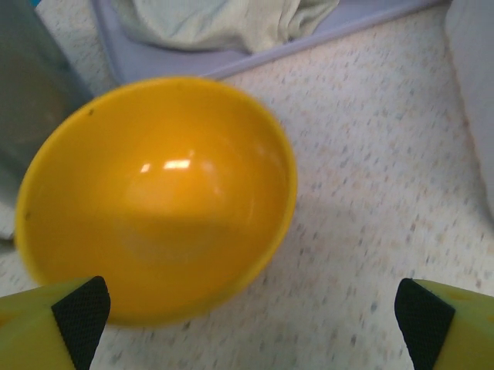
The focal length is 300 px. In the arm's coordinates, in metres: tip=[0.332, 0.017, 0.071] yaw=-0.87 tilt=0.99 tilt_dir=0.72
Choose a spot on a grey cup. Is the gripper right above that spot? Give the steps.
Grey cup: at (31, 101)
Spot straight below the gripper: (255, 317)
Gap right in the image ≈ -0.091 m
Gap up in the image ≈ 0.073 m
Image right, in the arm's axes = (cos(yaw), sin(yaw)) = (cos(-0.87), sin(-0.87)) = (0.645, -0.764)
Image up, in the arm's axes = (-sin(yaw), cos(yaw)) = (0.764, 0.645)
Move = gap right × image right + gap up × image up = -0.091 × (0.645, -0.764) + 0.073 × (0.764, 0.645) = (-0.003, 0.117) m
Target = tip + move = (0.332, 0.017) + (-0.003, 0.117) = (0.329, 0.134) m
Distance to move = √((-0.003)² + 0.117²) = 0.117 m
Lined up (within 0.02 m)? 0.117 ≥ 0.02, so no
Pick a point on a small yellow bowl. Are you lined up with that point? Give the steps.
Small yellow bowl: at (163, 200)
Spot straight below the gripper: (255, 317)
Gap right in the image ≈ -0.050 m
Gap up in the image ≈ 0.057 m
Image right, in the arm's axes = (cos(yaw), sin(yaw)) = (cos(-0.87), sin(-0.87)) = (0.645, -0.764)
Image up, in the arm's axes = (-sin(yaw), cos(yaw)) = (0.764, 0.645)
Move = gap right × image right + gap up × image up = -0.050 × (0.645, -0.764) + 0.057 × (0.764, 0.645) = (0.011, 0.075) m
Target = tip + move = (0.332, 0.017) + (0.011, 0.075) = (0.343, 0.092) m
Distance to move = √(0.011² + 0.075²) = 0.076 m
Lined up (within 0.02 m)? 0.076 ≥ 0.02, so no
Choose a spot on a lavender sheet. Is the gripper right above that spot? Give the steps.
Lavender sheet: at (309, 42)
Spot straight below the gripper: (255, 317)
Gap right in the image ≈ 0.041 m
Gap up in the image ≈ 0.189 m
Image right, in the arm's axes = (cos(yaw), sin(yaw)) = (cos(-0.87), sin(-0.87)) = (0.645, -0.764)
Image up, in the arm's axes = (-sin(yaw), cos(yaw)) = (0.764, 0.645)
Move = gap right × image right + gap up × image up = 0.041 × (0.645, -0.764) + 0.189 × (0.764, 0.645) = (0.171, 0.091) m
Target = tip + move = (0.332, 0.017) + (0.171, 0.091) = (0.503, 0.108) m
Distance to move = √(0.171² + 0.091²) = 0.194 m
Lined up (within 0.02 m)? 0.194 ≥ 0.02, so no
